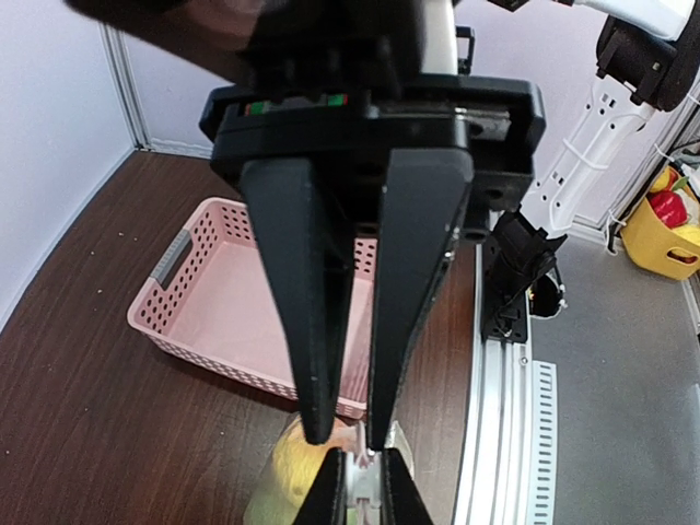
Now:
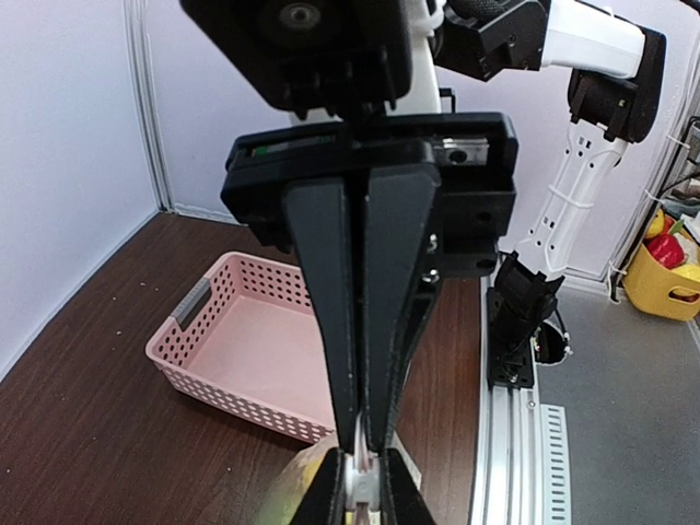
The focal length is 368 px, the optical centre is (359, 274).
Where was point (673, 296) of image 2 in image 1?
[671, 256]
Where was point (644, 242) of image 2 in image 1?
[648, 196]
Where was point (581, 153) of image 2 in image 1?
[603, 111]
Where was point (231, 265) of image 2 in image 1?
[212, 212]
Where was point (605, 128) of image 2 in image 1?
[633, 89]
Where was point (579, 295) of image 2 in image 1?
[576, 243]
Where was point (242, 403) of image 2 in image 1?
[231, 368]
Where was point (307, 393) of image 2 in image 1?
hidden
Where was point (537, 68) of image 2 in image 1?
moved
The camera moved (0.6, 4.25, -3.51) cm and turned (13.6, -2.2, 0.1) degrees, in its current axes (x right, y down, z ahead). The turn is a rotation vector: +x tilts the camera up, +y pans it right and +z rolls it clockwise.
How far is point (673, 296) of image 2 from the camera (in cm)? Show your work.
Same point in image 1: (671, 256)
Lens distortion: too large to triangulate
Depth by eye ≈ 52.7 cm
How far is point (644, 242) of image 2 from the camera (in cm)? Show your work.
Same point in image 1: (648, 196)
Lens distortion: too large to triangulate
Depth by eye ≈ 57.5 cm
